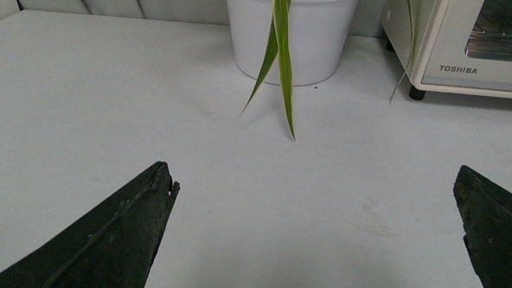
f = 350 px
Along the gripper's pointing direction, the oven seen at (451,21) lies ahead of the fingertips by 25.0 centimeters.
With respect to the fingers, the oven seen at (451,21) is located on the right.
